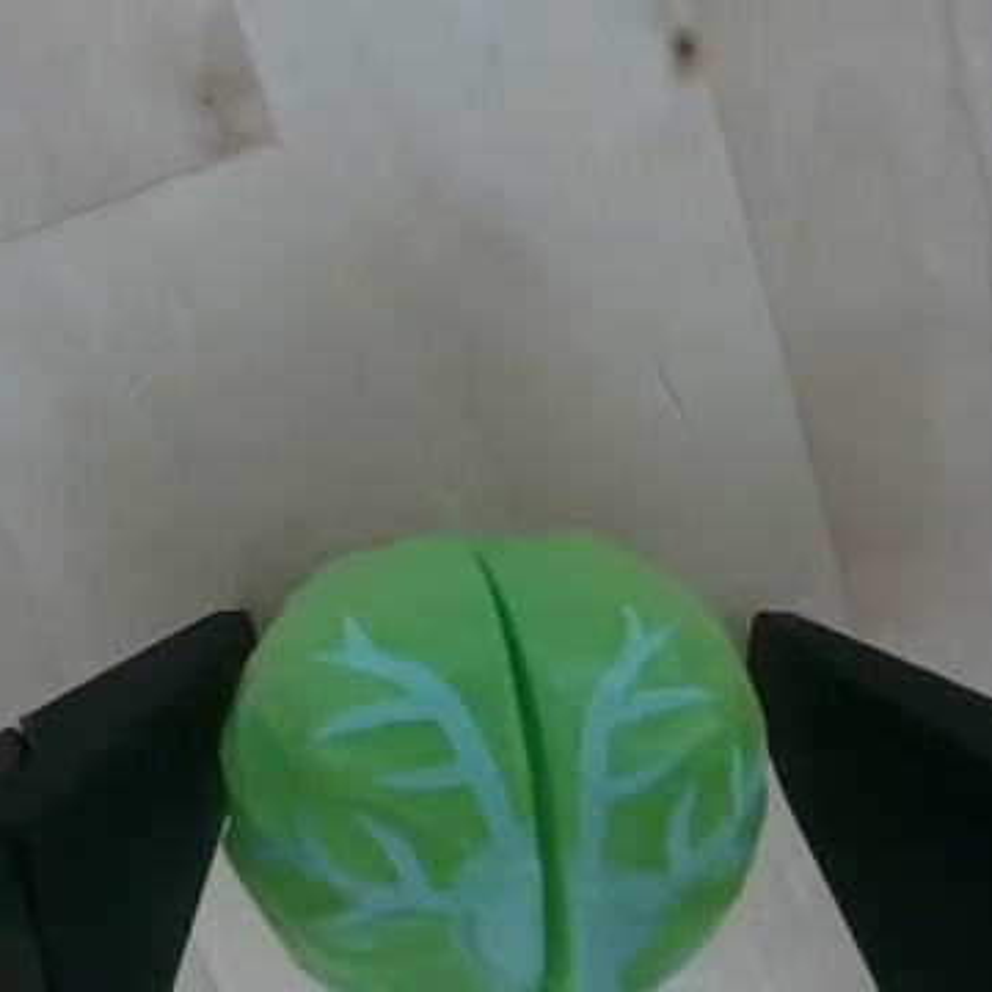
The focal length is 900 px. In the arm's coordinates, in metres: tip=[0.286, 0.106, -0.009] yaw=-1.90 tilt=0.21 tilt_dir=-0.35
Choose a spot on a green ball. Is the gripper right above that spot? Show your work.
Green ball: at (491, 756)
Where the gripper would land: (505, 660)
Offset right in the picture ≈ -0.004 m
Offset up in the picture ≈ 0.004 m
Picture right, in the arm's axes = (cos(yaw), sin(yaw)) = (cos(-1.90), sin(-1.90)) = (-0.323, -0.946)
Picture up, in the arm's axes = (-sin(yaw), cos(yaw)) = (0.946, -0.323)
Move = offset right × picture right + offset up × picture up = -0.004 × (-0.323, -0.946) + 0.004 × (0.946, -0.323) = (0.005, 0.002) m
Goal = tip + move = (0.286, 0.106) + (0.005, 0.002) = (0.291, 0.108) m
Length of the move = √(0.005² + 0.002²) = 0.005 m
Lined up (within 0.02 m)? 0.005 < 0.02, so yes
